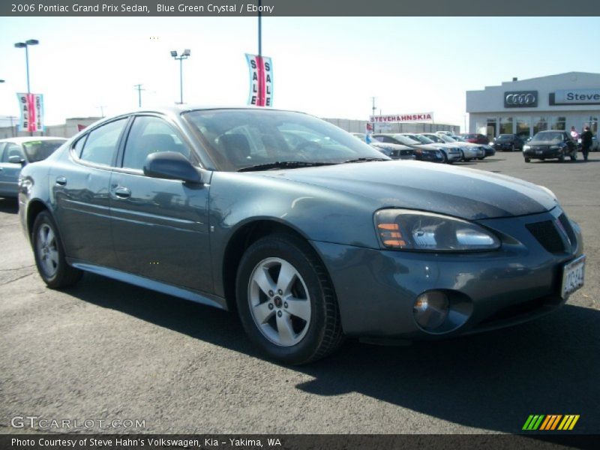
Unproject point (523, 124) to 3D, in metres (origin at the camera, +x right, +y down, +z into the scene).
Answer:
(19.85, -8.88, 52.91)

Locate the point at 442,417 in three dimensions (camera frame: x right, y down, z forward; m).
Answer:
(0.64, 0.87, 2.69)

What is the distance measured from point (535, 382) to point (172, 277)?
228cm

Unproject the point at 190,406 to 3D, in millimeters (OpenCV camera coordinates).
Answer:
(-526, 877, 2879)

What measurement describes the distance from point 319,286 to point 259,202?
611 mm

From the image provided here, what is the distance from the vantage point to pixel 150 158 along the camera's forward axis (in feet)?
12.1

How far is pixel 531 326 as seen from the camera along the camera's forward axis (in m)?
3.83

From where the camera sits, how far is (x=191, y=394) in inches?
118

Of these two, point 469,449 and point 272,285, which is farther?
point 272,285

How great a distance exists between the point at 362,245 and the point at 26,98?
106 ft

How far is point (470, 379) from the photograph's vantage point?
121 inches

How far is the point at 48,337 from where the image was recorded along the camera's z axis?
3.98 meters

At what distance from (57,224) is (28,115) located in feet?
96.2

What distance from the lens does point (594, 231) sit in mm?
7164

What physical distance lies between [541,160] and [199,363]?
28.9 metres

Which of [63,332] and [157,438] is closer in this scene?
[157,438]

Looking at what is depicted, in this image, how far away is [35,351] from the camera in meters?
3.72

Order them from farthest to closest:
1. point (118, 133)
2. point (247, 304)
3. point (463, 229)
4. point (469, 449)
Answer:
point (118, 133), point (247, 304), point (463, 229), point (469, 449)

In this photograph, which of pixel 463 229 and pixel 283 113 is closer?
pixel 463 229

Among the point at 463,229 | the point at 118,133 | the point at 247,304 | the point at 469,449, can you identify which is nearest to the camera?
the point at 469,449

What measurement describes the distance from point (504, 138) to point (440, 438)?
147ft

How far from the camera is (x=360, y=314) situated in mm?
2994

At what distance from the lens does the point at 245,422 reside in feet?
8.87
